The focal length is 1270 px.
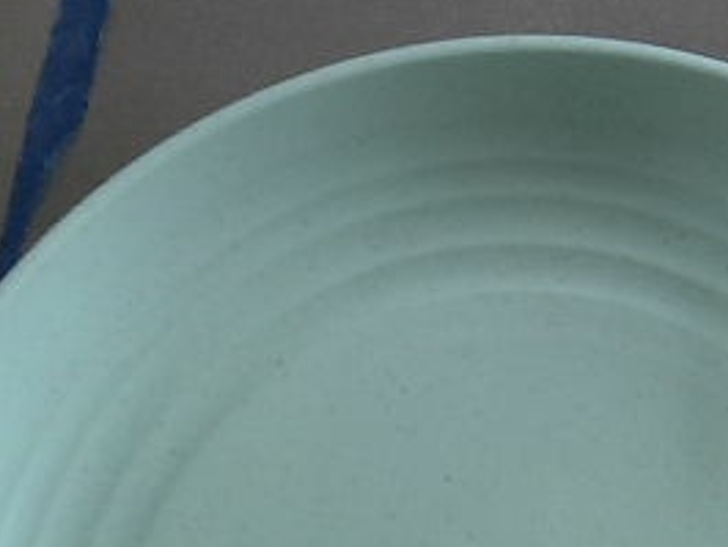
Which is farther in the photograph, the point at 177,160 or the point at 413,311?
the point at 413,311

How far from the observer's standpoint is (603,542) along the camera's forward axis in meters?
0.23

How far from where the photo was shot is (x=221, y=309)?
22.8 centimetres

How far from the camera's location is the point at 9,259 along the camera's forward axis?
9.50 inches

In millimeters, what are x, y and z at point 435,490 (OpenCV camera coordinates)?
(13, 40, 231)

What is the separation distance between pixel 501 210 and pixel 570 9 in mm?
46

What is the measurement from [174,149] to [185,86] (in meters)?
0.04

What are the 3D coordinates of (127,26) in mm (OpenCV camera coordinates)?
(-45, -47, 248)

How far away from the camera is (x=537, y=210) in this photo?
0.23 meters

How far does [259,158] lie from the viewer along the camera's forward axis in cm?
22.0

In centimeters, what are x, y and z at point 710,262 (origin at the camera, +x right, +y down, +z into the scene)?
(6.4, -0.2, 23.3)

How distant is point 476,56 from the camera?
21.6 centimetres

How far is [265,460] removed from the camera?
231 millimetres

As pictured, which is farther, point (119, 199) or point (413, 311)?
point (413, 311)

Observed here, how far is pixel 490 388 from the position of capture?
233 mm

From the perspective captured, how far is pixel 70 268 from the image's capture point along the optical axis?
0.699ft

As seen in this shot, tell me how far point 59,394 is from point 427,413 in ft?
0.21

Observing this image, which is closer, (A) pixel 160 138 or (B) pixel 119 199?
(B) pixel 119 199

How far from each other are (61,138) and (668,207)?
0.12 metres

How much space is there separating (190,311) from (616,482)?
0.08 m

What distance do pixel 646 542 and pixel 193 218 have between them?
0.10 meters
